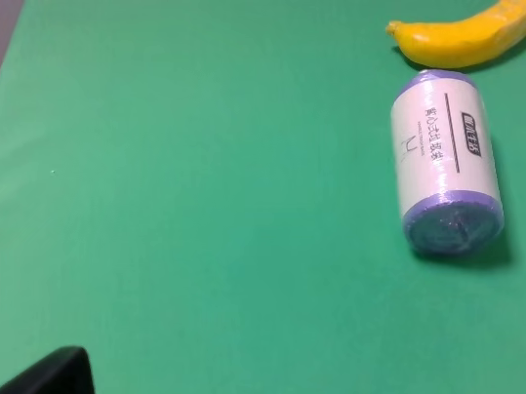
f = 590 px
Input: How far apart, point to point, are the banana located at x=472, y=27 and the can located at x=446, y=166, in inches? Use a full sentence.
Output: The real-world distance between the banana located at x=472, y=27 and the can located at x=446, y=166 is approximately 6.8 inches.
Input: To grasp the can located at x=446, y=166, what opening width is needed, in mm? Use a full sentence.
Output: A grasp on the can located at x=446, y=166 requires a jaw opening of about 61 millimeters.
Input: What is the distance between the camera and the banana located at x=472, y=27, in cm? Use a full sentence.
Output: From where the picture was taken, the banana located at x=472, y=27 is about 47.9 centimeters away.
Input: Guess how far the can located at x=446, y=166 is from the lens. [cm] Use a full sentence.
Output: Along the camera's viewing axis, the can located at x=446, y=166 is 36.7 centimeters out.
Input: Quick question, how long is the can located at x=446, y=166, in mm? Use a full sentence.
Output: The object referred to as the can located at x=446, y=166 is roughly 131 millimeters long.
